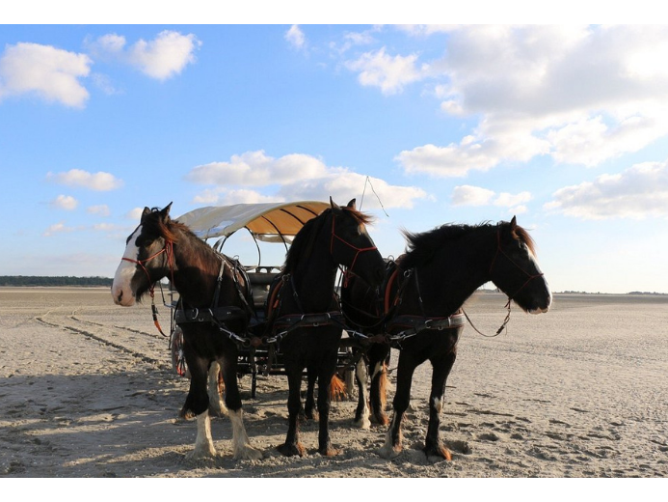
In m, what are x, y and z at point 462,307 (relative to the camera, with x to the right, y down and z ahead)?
(1.35, 0.60, 5.84)

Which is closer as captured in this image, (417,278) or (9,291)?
(417,278)

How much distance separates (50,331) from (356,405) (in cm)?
1428

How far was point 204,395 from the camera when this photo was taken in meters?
5.62

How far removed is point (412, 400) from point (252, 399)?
8.50 feet

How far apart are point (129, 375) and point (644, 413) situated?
348 inches

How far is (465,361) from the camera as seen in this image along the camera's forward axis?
13.5 metres

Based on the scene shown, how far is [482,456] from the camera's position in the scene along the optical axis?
5.83 metres

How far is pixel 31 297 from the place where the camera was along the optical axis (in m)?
46.5

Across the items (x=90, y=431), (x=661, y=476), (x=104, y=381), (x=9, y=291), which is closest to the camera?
(x=661, y=476)

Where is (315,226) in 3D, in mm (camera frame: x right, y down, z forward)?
(-190, -252, 5646)

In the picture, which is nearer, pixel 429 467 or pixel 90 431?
pixel 429 467

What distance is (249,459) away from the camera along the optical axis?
554cm

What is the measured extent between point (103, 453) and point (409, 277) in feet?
12.3

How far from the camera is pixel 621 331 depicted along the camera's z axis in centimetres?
2249

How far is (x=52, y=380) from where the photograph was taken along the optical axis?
9849 millimetres

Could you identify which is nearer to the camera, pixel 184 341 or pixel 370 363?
pixel 184 341

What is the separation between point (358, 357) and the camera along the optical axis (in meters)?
6.99

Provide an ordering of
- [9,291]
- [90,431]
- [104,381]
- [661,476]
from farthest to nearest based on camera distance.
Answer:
[9,291] → [104,381] → [90,431] → [661,476]

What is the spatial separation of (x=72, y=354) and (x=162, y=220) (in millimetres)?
9593

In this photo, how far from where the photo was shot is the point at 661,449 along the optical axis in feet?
20.4

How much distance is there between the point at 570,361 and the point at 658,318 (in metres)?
22.0

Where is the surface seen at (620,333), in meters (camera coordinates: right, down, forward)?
(11.12, 3.21, 21.62)
